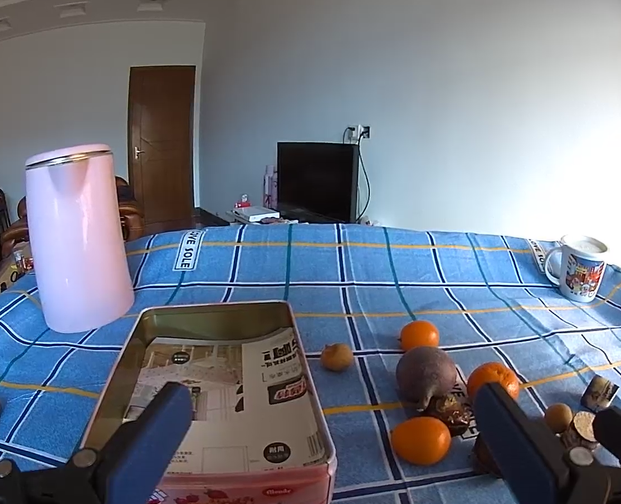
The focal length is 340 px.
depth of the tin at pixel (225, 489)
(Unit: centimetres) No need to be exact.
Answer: Roughly 14 cm from the viewpoint.
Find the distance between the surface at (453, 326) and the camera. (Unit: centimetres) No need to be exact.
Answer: 38 cm from the camera.
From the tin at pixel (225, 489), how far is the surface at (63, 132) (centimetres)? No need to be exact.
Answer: I get 441 cm.
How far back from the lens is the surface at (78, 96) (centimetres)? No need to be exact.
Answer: I'd say 306 cm.
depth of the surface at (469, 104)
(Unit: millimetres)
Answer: 1291 mm, roughly.
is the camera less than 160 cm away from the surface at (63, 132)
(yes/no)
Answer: No.
